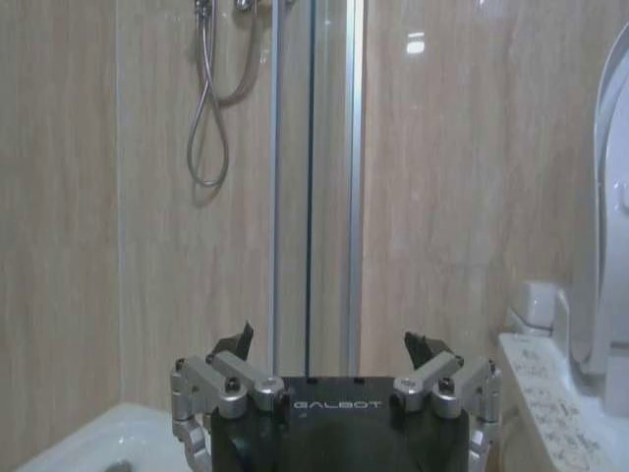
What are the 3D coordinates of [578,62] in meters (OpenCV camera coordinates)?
(0.614, -0.310, 0.735)

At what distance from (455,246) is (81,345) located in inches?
45.30

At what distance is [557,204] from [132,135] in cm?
126.8

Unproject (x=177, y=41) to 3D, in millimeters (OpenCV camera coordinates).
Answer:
(-450, -487, 1045)

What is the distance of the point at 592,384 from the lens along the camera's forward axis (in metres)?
0.46

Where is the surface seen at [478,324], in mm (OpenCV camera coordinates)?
(395, 152, 769)

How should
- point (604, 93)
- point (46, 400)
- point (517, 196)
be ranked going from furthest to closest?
point (46, 400) > point (517, 196) > point (604, 93)

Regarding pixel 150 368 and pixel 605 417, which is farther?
pixel 150 368

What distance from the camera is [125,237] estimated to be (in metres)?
1.10

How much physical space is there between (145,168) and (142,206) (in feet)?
0.32

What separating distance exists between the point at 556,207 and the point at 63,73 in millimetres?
1358

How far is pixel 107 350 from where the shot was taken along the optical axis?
1104 mm

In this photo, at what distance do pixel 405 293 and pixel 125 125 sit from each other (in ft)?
3.33

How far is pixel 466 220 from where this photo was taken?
2.599 feet

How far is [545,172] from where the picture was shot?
750mm

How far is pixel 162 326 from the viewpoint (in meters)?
1.06

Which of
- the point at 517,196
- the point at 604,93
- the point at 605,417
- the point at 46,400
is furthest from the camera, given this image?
the point at 46,400

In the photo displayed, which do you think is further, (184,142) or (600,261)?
(184,142)

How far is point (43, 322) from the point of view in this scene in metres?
0.94

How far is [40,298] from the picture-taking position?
0.93 m

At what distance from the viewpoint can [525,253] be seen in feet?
2.48

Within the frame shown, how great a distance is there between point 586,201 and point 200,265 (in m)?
0.96

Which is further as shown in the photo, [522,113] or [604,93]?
[522,113]
